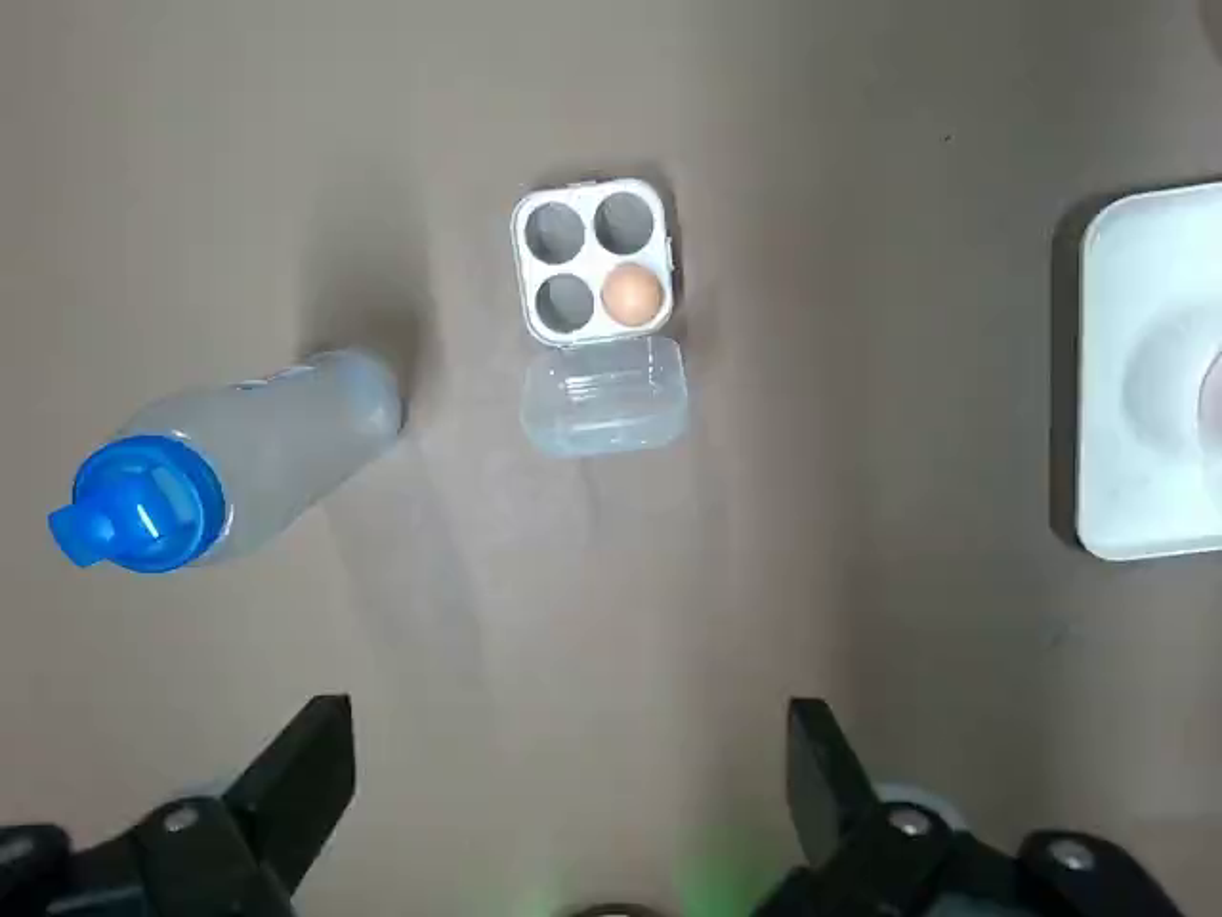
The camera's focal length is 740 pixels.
Question: Select the object that is smaller in real life: the brown egg or the bottle.
Answer: the brown egg

Question: If the bottle were picked up and set down at the brown egg, which way would it have moved across the image: left or right?
Answer: right

Question: which way does the bottle need to move to get to the egg carton at column 592, row 228? left or right?
Answer: right

